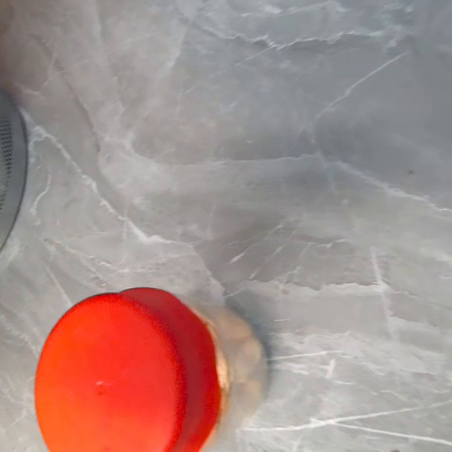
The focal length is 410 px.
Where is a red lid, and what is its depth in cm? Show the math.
Pixel: (126, 381)
Edge pixels: (35, 404), (216, 373)
Apparent size = sqrt((216 - 35)^2 + (404 - 373)^2) = 184 px
True size: about 7.0 cm
Distance from the camera = focal length * true size / apparent size = 410 * 7.0 / 184 = 15.6 cm
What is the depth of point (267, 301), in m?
0.265
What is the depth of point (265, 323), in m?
0.263
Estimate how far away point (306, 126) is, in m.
0.274
